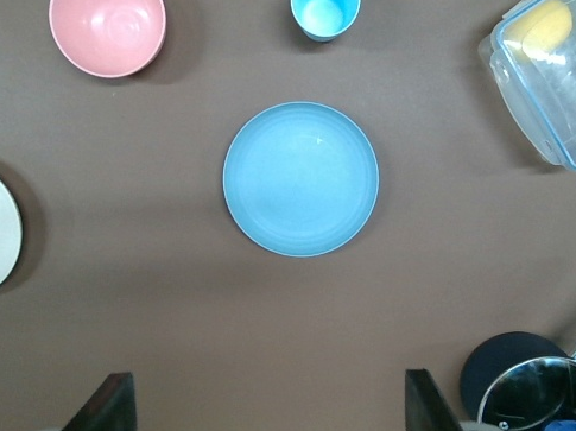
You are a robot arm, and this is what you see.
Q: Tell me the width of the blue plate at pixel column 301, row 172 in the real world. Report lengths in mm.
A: 202 millimeters
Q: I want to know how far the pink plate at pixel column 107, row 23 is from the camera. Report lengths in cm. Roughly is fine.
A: Depth: 57 centimeters.
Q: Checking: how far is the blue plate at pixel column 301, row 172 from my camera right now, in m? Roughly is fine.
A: Roughly 0.61 meters.
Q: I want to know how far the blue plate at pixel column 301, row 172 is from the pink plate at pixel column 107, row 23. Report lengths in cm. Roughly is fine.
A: Roughly 31 centimeters.
